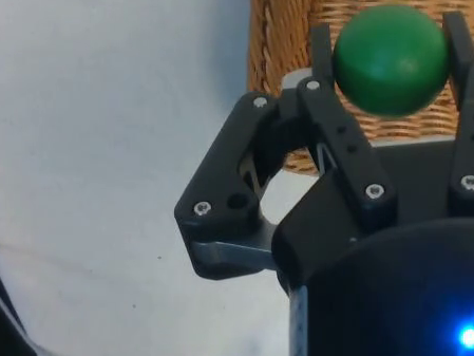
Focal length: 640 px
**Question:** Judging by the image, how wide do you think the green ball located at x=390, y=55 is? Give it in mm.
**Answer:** 36mm or so.

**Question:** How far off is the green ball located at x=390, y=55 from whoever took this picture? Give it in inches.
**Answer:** 8in from the camera.

